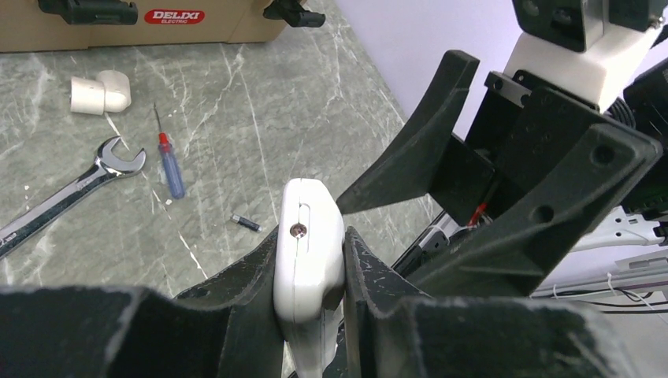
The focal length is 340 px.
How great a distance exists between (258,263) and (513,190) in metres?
0.164

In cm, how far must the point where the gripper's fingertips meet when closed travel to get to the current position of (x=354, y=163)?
49.1

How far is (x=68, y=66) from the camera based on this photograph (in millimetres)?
390

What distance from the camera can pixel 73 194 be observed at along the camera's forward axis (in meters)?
0.342

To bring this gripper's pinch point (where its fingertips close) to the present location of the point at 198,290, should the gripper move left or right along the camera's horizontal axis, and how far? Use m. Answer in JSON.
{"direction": "left", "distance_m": 0.025}

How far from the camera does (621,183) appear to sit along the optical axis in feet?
0.450

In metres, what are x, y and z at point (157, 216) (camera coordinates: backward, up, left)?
(-0.389, -0.029, 0.201)

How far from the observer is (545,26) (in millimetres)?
167

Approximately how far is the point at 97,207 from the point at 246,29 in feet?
1.136

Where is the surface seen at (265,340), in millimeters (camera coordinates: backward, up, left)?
(-83, -37, 16)

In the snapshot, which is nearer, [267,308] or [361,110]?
[267,308]

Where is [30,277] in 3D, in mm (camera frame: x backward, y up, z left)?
(-302, -78, 272)

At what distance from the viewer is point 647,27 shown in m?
0.146

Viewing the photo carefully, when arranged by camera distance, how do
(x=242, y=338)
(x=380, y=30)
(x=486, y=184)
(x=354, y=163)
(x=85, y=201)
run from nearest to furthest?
(x=242, y=338)
(x=486, y=184)
(x=85, y=201)
(x=354, y=163)
(x=380, y=30)

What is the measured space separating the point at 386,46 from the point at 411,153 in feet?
2.285

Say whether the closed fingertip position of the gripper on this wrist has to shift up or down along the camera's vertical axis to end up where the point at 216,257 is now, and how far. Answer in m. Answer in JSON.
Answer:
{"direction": "down", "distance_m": 0.063}

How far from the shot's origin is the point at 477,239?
0.159 m

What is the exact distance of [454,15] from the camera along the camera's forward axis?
2.318ft

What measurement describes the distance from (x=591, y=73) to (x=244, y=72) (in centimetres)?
49.6

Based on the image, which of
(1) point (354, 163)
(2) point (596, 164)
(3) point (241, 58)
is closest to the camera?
(2) point (596, 164)

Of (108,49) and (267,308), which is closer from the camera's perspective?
(267,308)

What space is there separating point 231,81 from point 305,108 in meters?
0.136

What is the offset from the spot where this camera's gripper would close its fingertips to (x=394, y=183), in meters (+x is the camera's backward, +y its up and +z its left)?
(-0.072, 0.023, -0.046)

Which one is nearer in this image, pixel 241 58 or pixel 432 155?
pixel 432 155

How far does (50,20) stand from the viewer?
0.343 metres

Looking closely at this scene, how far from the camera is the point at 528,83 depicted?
186 mm

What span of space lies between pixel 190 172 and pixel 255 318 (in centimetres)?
40.1
